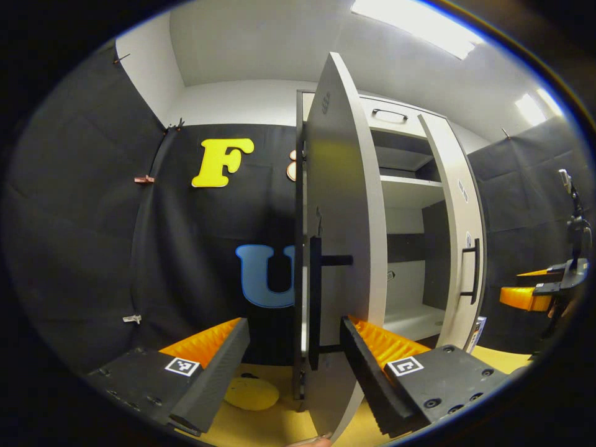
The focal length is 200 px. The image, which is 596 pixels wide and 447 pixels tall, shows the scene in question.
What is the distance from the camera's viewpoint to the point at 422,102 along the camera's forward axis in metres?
1.540

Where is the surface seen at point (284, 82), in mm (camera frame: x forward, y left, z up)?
(1431, 126, 1524)

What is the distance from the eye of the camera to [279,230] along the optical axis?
0.917 metres

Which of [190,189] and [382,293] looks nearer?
[382,293]

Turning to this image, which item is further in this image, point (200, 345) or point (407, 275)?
point (407, 275)

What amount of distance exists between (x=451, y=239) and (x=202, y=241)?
0.898m

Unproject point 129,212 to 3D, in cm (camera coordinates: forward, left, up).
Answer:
(63.6, 73.5, 6.1)

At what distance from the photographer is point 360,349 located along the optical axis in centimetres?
8.7

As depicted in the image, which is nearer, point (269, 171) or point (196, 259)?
point (196, 259)

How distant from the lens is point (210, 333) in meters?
0.102

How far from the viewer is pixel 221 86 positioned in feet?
4.383

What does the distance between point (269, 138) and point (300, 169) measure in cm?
74.3

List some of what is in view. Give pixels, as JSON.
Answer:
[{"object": "yellow round coaster", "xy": [251, 393]}]

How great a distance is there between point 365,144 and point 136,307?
1047mm

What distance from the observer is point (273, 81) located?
142.5cm

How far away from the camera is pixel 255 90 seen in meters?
1.337

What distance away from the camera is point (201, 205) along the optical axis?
86.0 cm

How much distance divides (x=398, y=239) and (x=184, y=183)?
99.3 cm
